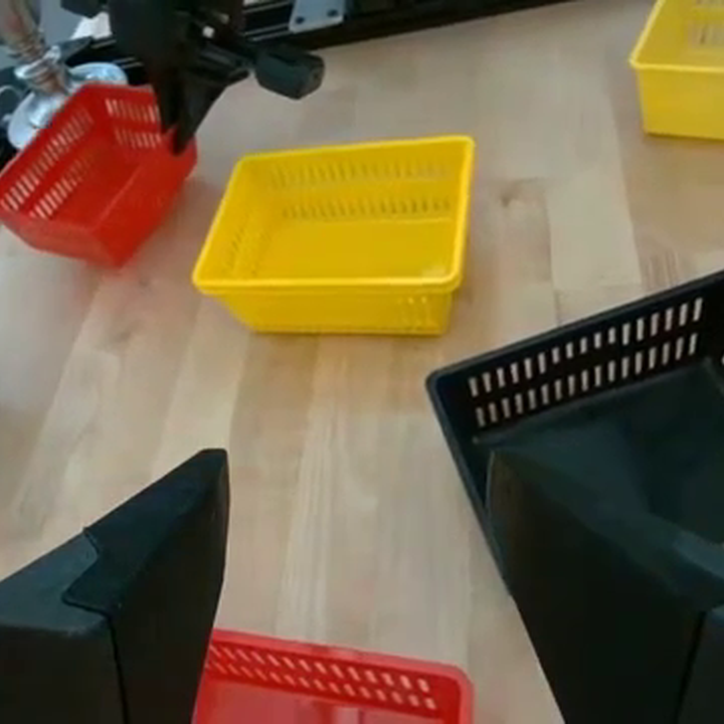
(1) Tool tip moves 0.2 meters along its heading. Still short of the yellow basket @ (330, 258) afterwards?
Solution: Yes.
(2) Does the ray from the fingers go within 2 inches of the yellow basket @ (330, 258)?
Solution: Yes.
